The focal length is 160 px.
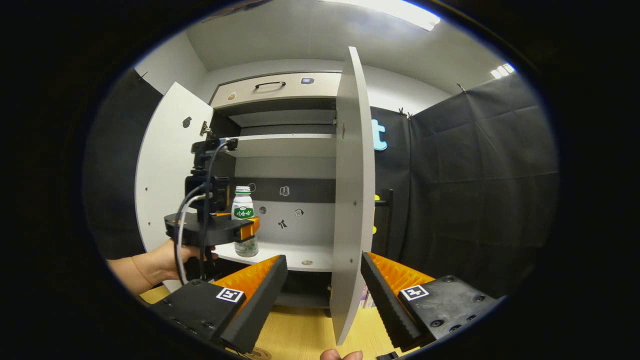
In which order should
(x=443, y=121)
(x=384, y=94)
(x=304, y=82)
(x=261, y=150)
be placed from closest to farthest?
(x=304, y=82) < (x=261, y=150) < (x=443, y=121) < (x=384, y=94)

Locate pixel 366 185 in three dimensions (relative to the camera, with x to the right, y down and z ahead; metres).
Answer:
(0.054, 0.002, 0.184)

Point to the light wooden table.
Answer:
(300,335)

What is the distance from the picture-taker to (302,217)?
0.730 metres

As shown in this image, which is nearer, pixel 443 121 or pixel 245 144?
pixel 245 144

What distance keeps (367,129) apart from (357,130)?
2.5cm

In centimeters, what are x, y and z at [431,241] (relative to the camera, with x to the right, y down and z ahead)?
(70.3, 41.5, 78.4)

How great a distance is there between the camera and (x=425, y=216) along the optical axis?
2.856 feet

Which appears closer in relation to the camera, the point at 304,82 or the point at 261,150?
the point at 304,82

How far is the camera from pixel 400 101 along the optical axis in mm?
1226

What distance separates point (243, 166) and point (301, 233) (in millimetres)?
467

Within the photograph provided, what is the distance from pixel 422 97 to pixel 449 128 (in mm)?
937

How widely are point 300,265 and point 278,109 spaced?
0.633 metres

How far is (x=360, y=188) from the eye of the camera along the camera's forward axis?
19.7 centimetres

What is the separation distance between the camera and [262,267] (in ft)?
0.367

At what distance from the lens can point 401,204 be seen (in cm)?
99.3

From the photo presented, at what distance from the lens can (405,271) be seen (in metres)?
0.090

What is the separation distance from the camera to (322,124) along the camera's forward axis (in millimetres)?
736
